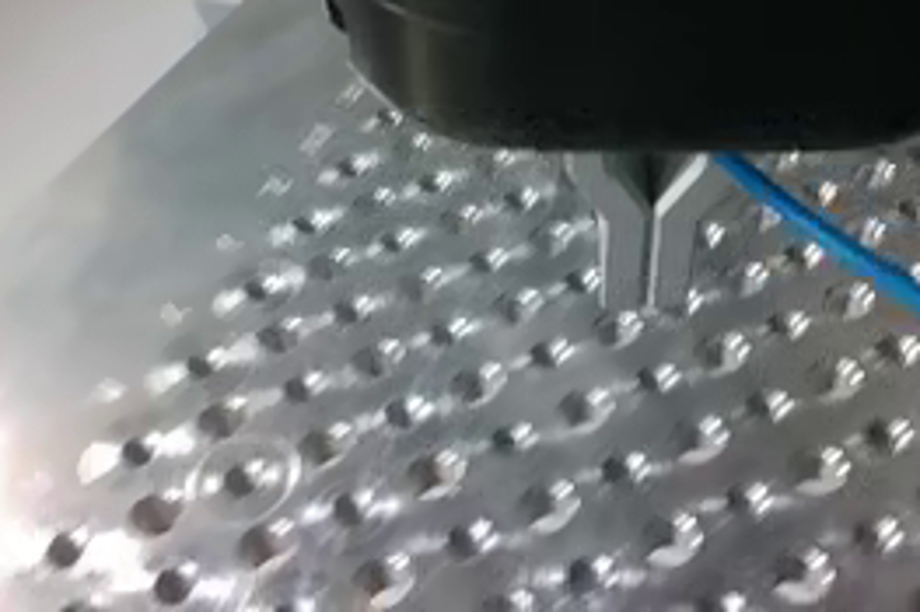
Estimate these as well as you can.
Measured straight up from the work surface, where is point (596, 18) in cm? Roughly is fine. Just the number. 11
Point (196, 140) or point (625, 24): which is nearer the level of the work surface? point (196, 140)
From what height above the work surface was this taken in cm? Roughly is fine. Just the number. 15
